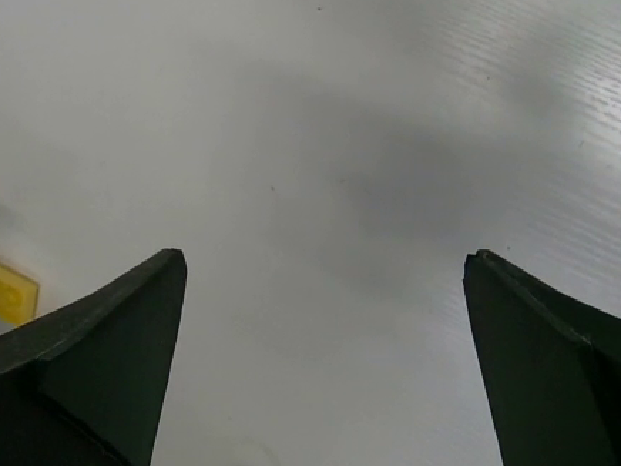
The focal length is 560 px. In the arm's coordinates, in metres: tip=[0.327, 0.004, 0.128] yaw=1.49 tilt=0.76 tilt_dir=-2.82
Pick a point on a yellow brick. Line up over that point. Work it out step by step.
Yellow brick: at (4, 292)
Where the gripper would land: (424, 178)
Offset right in the picture ≈ -0.286 m
Offset up in the picture ≈ -0.093 m
Picture right, in the arm's axes = (cos(yaw), sin(yaw)) = (cos(1.49), sin(1.49)) = (0.081, 0.997)
Picture up, in the arm's axes = (-sin(yaw), cos(yaw)) = (-0.997, 0.081)
Move = offset right × picture right + offset up × picture up = -0.286 × (0.081, 0.997) + (-0.093) × (-0.997, 0.081) = (0.070, -0.293) m
Goal = tip + move = (0.327, 0.004) + (0.070, -0.293) = (0.397, -0.289) m
Distance to move = √(0.070² + (-0.293)²) = 0.301 m
Already lined up (within 0.02 m)? 0.301 ≥ 0.02, so no
